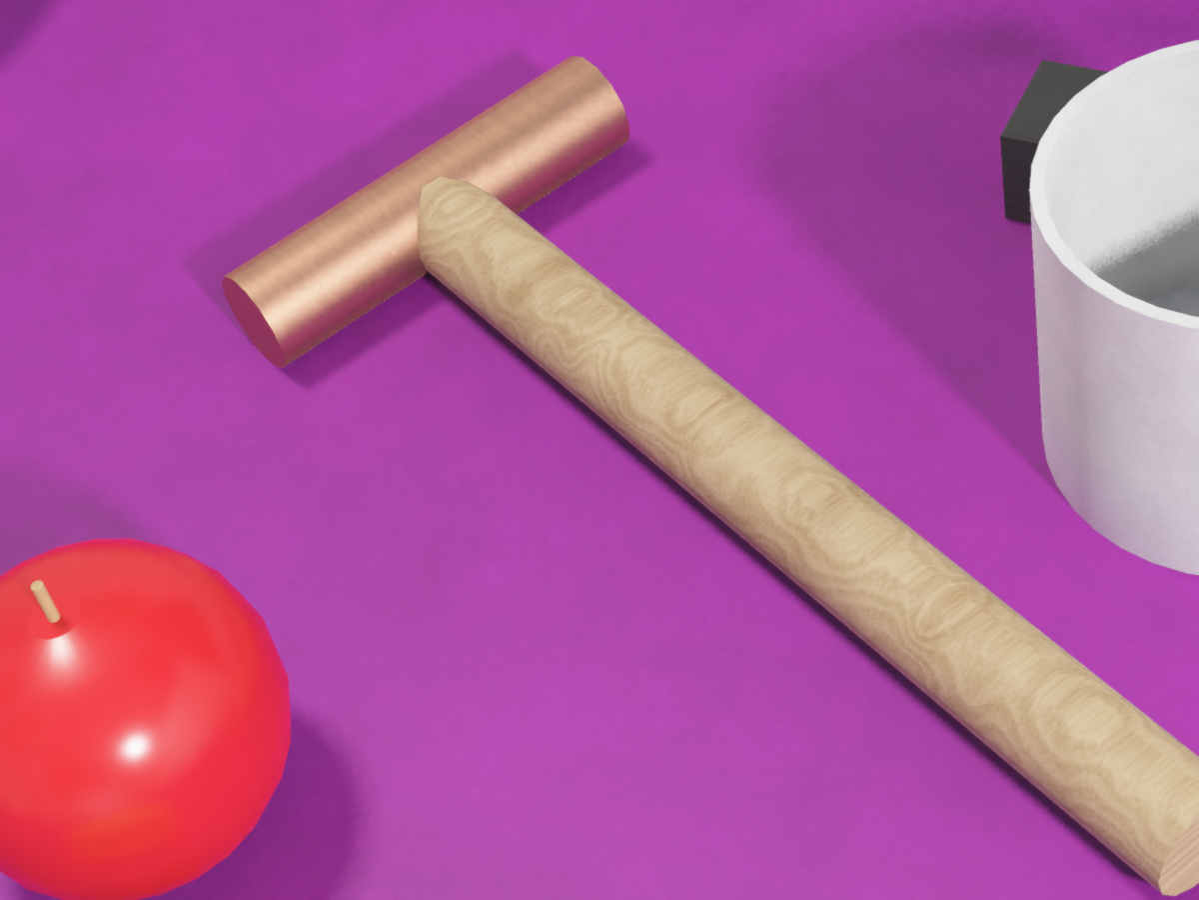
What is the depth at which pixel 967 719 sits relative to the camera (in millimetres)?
507

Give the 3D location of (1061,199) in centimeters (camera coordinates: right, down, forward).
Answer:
(10.0, -5.4, 53.9)

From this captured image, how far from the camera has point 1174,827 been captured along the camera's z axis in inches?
18.57

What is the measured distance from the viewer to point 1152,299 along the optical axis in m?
0.588

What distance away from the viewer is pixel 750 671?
1.777 feet

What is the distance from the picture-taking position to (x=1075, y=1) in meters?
0.671

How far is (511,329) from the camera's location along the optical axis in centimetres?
60.2

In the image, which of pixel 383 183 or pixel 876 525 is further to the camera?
pixel 383 183

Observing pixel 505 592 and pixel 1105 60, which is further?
pixel 1105 60

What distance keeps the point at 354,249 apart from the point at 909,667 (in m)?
0.186

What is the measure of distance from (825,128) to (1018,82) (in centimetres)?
5.2

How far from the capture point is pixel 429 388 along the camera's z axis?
2.017 feet

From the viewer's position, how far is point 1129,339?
496mm

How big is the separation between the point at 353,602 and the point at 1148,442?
0.183m

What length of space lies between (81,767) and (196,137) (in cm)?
26.0

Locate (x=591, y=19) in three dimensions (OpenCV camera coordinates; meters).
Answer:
(-0.002, -0.120, 0.700)

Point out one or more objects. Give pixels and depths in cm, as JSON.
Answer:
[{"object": "hammer", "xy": [721, 451], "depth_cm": 55.3}]
